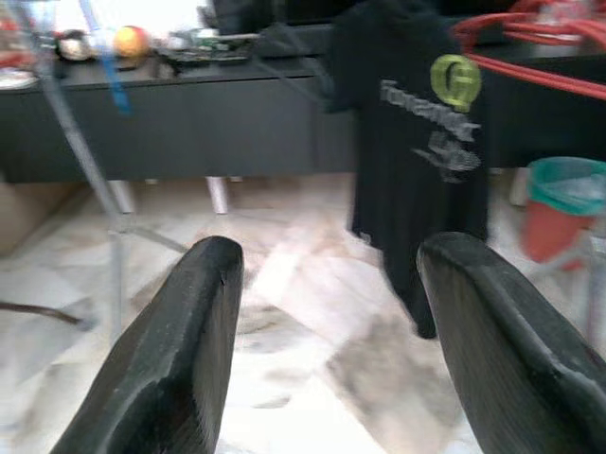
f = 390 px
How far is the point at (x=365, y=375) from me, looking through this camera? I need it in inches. 37 in.
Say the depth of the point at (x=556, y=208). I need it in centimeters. 104 cm.
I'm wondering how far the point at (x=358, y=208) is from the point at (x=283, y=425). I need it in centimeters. 55 cm.
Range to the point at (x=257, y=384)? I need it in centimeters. 95 cm.
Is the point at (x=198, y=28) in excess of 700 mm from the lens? Yes.
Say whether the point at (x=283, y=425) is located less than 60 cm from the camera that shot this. No.
